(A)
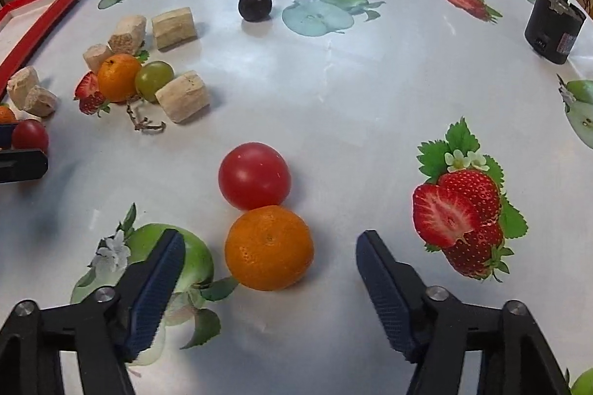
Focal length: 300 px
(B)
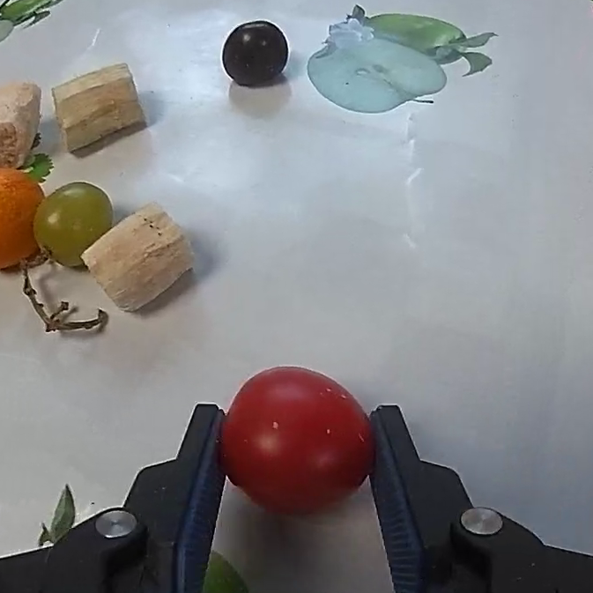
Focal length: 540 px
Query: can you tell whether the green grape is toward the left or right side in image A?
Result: left
